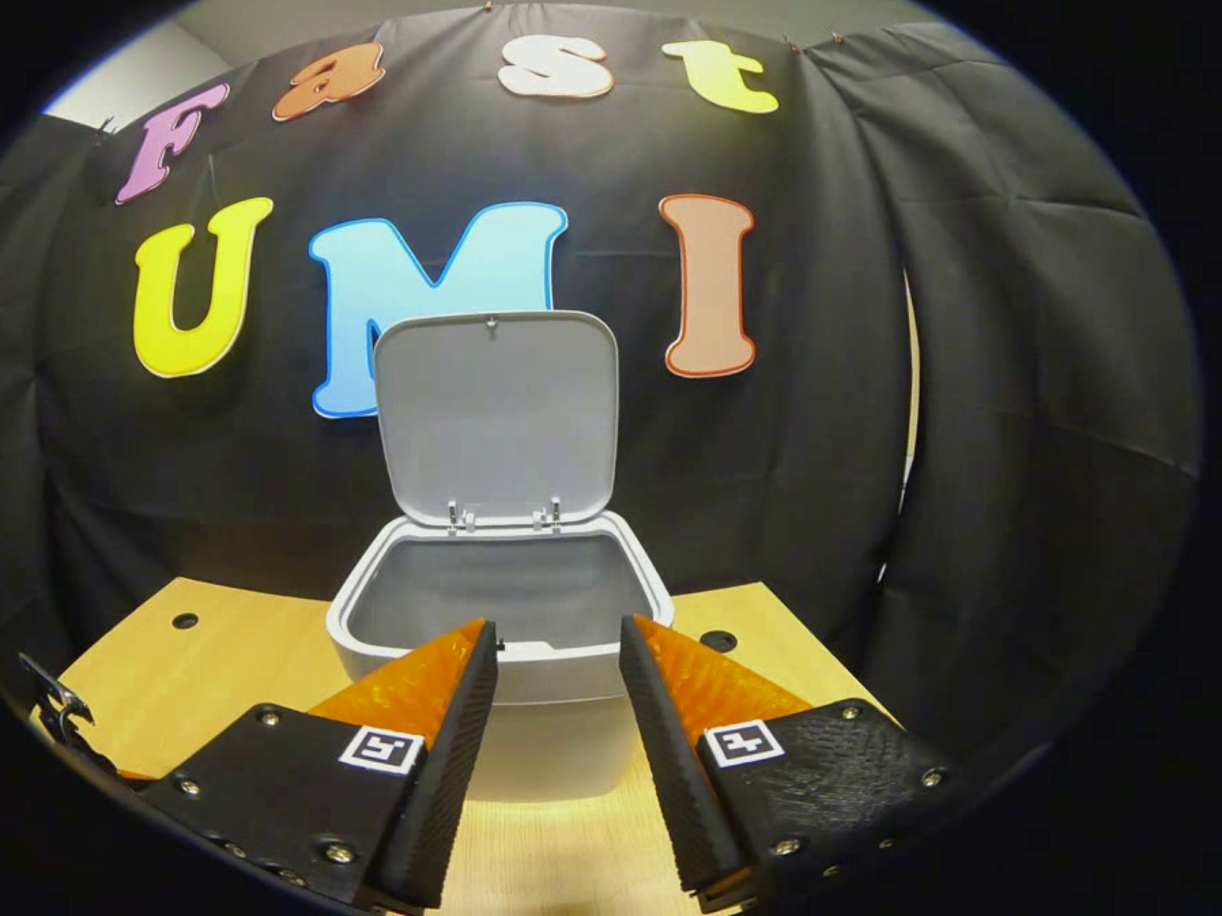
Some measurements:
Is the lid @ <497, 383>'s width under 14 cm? No
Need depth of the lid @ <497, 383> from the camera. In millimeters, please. 325 mm
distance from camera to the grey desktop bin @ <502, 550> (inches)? 14.5 in
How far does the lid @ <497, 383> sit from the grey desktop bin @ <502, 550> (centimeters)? 16.5 cm
